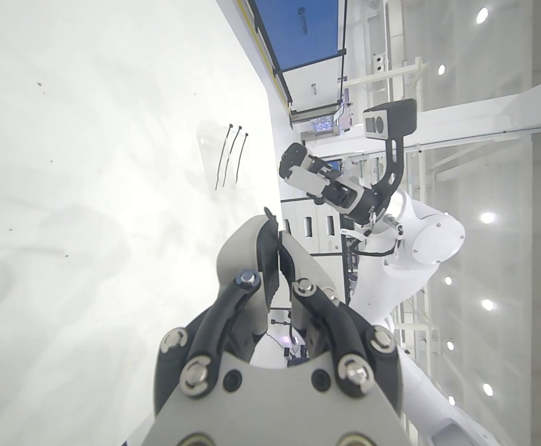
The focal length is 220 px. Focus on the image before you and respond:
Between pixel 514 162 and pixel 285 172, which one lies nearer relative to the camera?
pixel 285 172

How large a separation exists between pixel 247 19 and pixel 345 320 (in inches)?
107.63

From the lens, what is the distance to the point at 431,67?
3.560 meters

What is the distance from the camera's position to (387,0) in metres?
3.440

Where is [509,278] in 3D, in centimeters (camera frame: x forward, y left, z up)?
(262.1, -324.3, -74.6)

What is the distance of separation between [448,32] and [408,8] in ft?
3.007

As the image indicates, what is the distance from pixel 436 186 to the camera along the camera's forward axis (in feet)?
12.857

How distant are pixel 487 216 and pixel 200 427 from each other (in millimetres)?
4285

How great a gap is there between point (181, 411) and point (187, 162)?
0.918ft

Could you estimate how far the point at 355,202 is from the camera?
26.5cm

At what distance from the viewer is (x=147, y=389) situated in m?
0.188

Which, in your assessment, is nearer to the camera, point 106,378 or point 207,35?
point 106,378

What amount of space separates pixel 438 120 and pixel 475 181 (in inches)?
43.76

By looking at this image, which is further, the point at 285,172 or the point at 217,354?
the point at 285,172

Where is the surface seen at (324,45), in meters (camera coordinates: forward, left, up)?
(2.387, -0.606, 1.986)

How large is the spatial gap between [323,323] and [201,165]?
0.960ft

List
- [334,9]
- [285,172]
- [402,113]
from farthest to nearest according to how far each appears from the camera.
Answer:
1. [334,9]
2. [285,172]
3. [402,113]

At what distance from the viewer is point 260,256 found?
10.3 cm

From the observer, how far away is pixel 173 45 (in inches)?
10.83

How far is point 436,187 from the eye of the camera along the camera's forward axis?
3.919 metres

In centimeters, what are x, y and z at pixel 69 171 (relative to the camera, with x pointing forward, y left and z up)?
(15.5, 14.4, 3.7)

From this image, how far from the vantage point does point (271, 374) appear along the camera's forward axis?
5.9cm

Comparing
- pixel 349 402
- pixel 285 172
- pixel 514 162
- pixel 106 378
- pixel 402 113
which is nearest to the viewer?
pixel 349 402
